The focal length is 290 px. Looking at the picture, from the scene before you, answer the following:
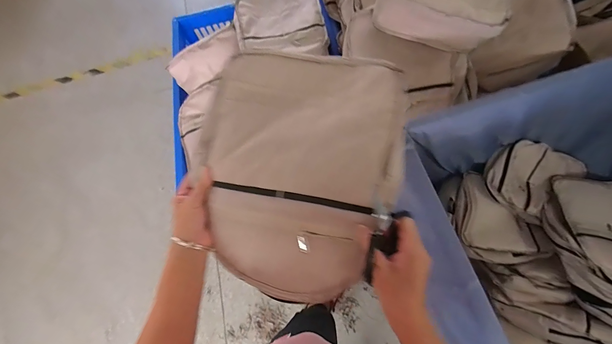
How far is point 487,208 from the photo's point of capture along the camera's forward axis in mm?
1006

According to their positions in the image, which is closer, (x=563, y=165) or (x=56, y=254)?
(x=563, y=165)

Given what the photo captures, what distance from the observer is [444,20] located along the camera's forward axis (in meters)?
0.663

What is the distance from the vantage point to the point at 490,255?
3.224ft

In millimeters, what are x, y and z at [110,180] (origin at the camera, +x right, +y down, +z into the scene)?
(-995, 42, 1496)

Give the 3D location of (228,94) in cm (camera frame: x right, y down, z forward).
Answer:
(-12.3, -12.3, 46.5)

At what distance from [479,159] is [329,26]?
71.6 cm

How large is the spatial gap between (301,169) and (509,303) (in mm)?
967

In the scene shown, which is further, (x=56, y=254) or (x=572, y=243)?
(x=56, y=254)

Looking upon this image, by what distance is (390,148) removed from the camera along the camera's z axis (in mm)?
388

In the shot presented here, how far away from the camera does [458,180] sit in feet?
3.537

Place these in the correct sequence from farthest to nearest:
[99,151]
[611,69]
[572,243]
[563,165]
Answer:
[99,151] > [563,165] > [572,243] > [611,69]

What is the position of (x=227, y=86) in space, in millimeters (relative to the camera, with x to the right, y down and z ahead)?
(-125, -135, 467)

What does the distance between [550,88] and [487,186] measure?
1.454 feet

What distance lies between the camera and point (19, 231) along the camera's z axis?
1.377m

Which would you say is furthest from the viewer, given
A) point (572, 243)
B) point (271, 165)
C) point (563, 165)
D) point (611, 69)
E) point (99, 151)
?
point (99, 151)

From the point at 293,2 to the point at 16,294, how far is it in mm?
1683

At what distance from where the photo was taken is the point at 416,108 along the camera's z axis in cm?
78.9

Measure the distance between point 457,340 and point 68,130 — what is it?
75.58 inches

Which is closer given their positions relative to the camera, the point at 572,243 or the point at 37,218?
the point at 572,243

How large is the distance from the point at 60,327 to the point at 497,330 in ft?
5.596

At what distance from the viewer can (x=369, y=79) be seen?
16.69 inches

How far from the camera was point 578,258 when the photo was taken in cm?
85.8
